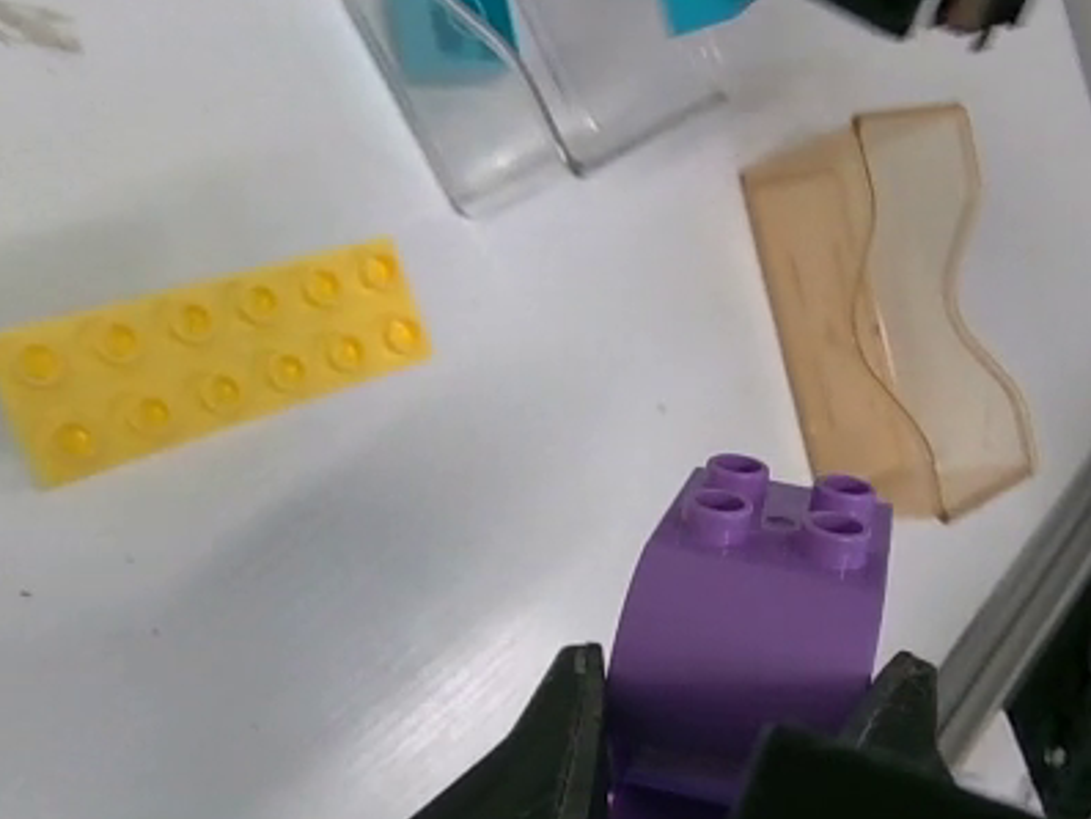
Need to know how long the yellow brick near (201, 369) is before moving on. Roughly is fine.
About 94 mm.
Width of the yellow brick near (201, 369) please. Roughly is fine.
About 31 mm.
Work out which of the counter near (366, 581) and the purple brick near (751, 622) is closer to the camera.
The purple brick.
Camera-to-yellow brick near (201, 369) range? Roughly is fine.
About 232 mm.
